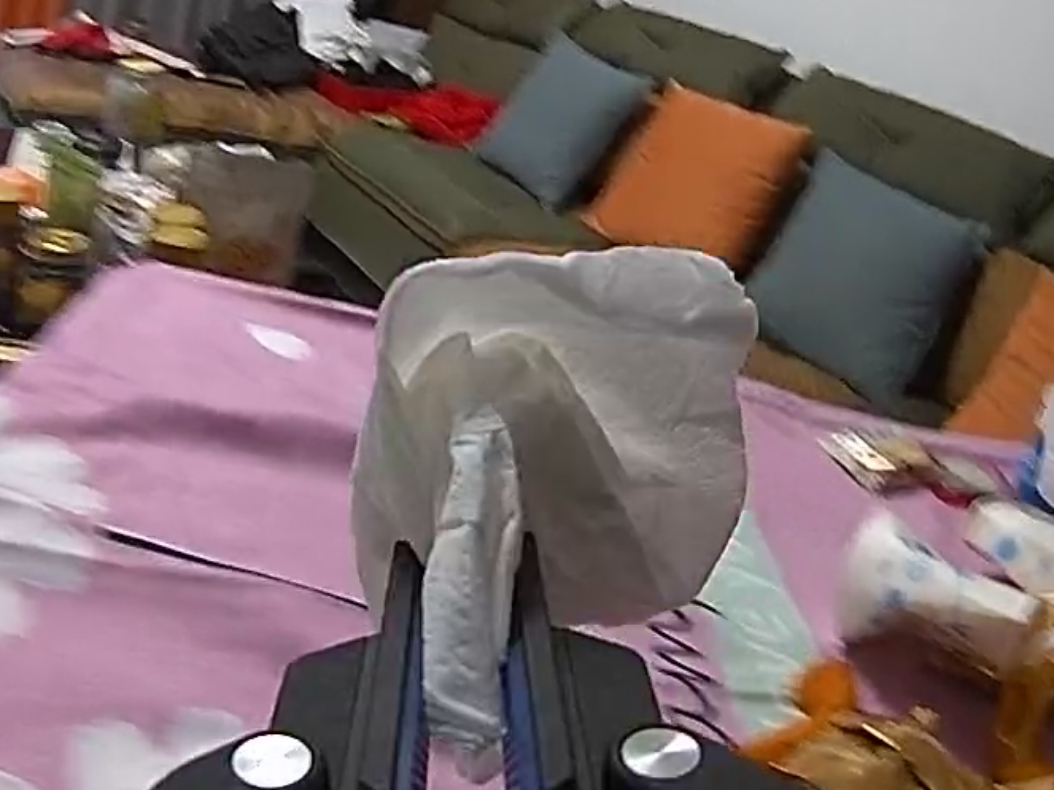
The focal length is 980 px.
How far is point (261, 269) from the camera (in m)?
1.132
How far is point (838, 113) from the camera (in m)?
1.880
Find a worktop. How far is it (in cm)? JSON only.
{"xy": [164, 436], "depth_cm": 33.5}
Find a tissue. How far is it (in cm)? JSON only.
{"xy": [561, 452], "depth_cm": 11.5}
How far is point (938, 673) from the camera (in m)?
0.302
